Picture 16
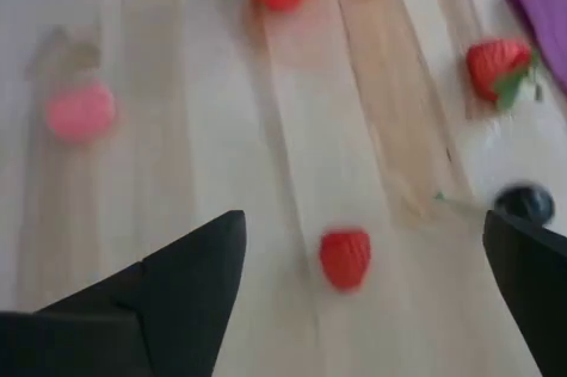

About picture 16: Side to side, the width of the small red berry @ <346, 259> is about 2.2 cm.
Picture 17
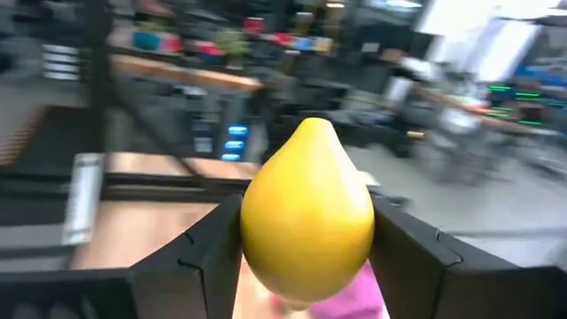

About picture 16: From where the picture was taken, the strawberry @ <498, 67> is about 19.8 cm away.
